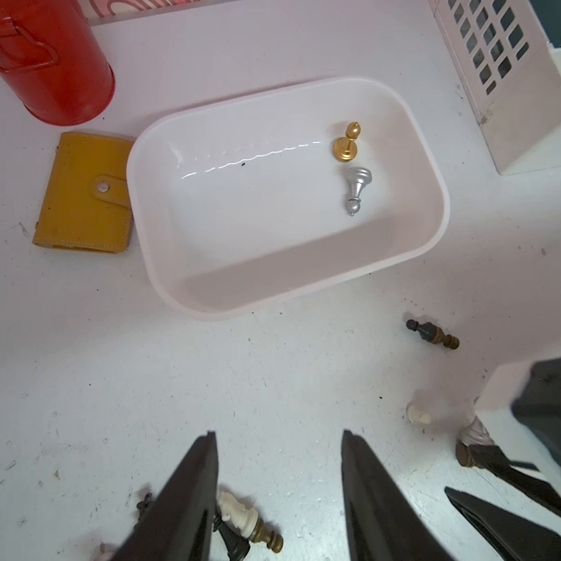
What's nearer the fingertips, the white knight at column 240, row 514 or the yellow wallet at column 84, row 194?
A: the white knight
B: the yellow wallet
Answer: A
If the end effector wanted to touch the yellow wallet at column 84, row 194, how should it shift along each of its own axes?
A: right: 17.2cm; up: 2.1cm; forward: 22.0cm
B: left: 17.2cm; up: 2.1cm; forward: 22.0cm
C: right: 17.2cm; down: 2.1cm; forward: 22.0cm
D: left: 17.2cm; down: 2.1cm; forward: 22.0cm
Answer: B
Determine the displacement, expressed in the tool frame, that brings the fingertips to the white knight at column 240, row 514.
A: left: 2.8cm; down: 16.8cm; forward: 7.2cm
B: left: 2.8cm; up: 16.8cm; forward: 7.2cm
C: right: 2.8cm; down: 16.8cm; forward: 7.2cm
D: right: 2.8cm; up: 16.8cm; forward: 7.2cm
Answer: A
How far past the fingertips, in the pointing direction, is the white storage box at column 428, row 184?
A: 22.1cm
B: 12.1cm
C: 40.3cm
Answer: A
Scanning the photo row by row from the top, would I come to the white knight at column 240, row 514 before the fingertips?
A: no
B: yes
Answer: A
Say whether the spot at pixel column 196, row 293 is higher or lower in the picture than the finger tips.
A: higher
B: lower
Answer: A
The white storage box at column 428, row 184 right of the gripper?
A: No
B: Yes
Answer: B
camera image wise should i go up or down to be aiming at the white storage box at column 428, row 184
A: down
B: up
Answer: B
